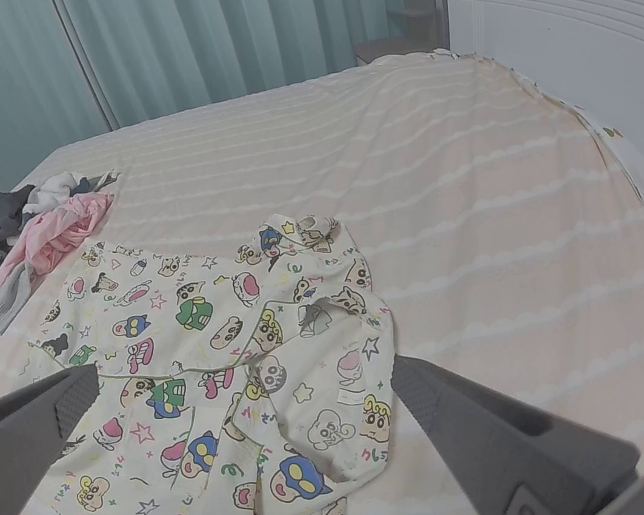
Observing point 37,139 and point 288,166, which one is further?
point 37,139

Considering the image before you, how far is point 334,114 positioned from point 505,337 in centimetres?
67.6

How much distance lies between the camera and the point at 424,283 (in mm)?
395

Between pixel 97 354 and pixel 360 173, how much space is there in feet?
1.736

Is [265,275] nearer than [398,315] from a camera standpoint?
No

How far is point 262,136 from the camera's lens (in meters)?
0.824

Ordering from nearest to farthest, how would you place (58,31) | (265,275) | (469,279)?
(469,279), (265,275), (58,31)

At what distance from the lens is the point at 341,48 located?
1386 mm

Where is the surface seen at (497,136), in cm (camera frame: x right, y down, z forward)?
(28.6, -17.8, 46.2)

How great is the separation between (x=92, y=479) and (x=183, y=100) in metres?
1.630

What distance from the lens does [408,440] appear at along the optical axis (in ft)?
0.925

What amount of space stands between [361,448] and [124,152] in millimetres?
1153

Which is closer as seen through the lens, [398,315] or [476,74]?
[398,315]

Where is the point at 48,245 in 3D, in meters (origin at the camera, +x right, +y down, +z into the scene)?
(-0.575, -0.007, 0.506)

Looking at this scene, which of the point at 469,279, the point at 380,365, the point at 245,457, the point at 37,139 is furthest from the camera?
the point at 37,139

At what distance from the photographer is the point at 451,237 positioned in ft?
1.359

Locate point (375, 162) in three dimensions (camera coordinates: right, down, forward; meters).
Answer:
(0.105, -0.174, 0.584)

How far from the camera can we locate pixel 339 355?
0.356 m

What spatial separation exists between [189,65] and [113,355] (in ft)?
4.762

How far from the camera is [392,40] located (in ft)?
4.434

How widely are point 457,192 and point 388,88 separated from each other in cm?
41.9

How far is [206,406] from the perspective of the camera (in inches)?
12.60

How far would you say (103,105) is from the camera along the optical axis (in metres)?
1.311
